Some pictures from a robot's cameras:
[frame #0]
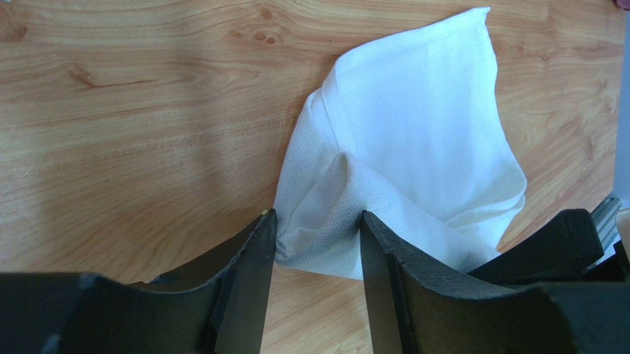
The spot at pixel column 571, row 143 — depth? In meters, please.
0.425 m.
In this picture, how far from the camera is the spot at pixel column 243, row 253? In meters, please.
0.094 m.
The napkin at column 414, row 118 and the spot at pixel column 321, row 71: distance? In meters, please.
0.078 m.
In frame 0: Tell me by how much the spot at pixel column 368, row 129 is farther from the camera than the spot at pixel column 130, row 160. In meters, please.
0.068 m.
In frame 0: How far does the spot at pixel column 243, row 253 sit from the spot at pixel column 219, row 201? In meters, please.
0.052 m.
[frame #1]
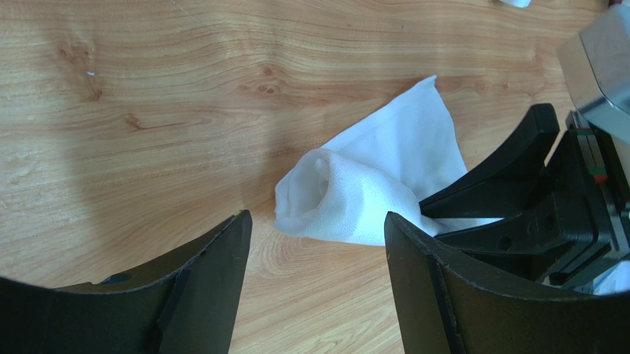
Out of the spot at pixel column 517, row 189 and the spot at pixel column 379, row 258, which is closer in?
The spot at pixel column 517, row 189.
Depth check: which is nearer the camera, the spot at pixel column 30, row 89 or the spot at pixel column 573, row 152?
The spot at pixel column 30, row 89.
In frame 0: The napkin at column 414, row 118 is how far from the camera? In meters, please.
0.210 m.
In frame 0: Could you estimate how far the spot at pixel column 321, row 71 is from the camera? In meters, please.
0.166 m.
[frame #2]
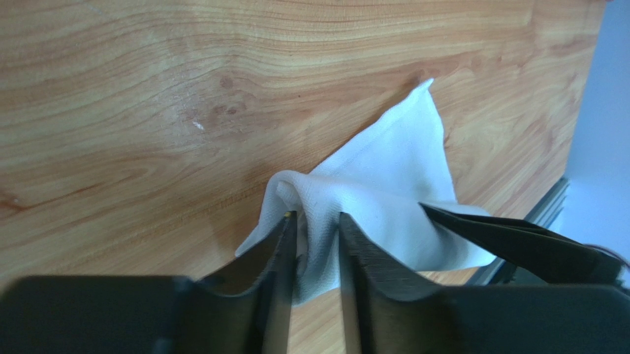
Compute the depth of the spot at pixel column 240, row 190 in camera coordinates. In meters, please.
0.144 m.
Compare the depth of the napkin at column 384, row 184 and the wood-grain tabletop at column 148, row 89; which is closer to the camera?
The wood-grain tabletop.
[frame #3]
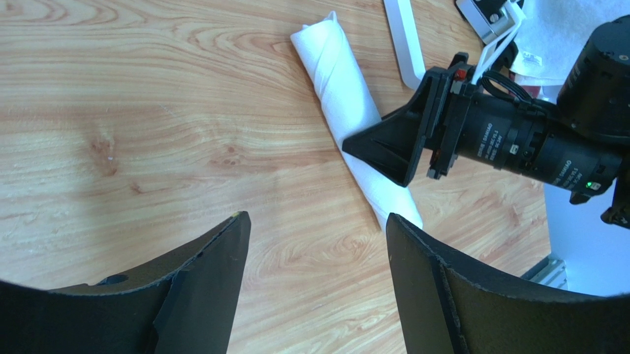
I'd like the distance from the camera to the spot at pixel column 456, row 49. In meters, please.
0.504 m.
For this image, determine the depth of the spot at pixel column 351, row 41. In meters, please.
0.365 m.
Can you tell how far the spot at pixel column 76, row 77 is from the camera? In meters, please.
0.210 m.
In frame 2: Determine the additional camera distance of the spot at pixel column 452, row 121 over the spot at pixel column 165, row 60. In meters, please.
0.153 m.
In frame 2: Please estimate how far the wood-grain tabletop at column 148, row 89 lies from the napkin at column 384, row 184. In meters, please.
0.147 m.
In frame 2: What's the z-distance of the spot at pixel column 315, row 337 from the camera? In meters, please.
0.211 m.
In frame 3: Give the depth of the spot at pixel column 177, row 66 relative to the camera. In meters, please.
0.249 m.
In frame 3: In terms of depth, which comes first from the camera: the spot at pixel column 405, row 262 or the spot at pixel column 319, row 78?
The spot at pixel column 405, row 262.
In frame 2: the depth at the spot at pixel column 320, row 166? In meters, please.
0.173 m.
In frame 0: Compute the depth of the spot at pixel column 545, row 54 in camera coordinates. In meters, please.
0.341 m.
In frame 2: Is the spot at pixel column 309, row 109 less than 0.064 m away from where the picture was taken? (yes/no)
No.
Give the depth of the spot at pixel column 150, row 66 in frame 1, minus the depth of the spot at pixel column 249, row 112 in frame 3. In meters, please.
-0.128 m.
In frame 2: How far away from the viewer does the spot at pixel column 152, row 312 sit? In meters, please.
0.031 m.
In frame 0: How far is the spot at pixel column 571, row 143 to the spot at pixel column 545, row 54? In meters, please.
0.153 m.
